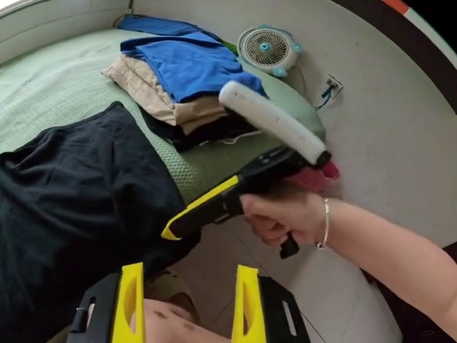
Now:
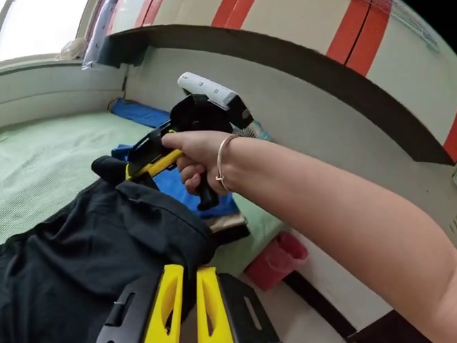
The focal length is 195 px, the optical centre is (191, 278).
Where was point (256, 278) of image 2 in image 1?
hidden
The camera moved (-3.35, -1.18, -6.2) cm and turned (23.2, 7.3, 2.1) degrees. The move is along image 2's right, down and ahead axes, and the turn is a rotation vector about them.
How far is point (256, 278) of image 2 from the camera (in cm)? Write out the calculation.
In image 1: hidden, so can't triangulate
Depth by eye ≈ 139.3 cm
